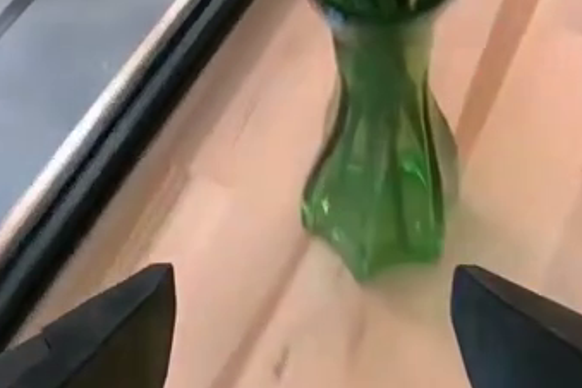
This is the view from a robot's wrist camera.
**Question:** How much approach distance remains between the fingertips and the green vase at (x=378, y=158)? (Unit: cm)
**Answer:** 6.9 centimeters.

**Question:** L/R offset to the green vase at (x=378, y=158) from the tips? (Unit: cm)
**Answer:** 2.3 centimeters right.

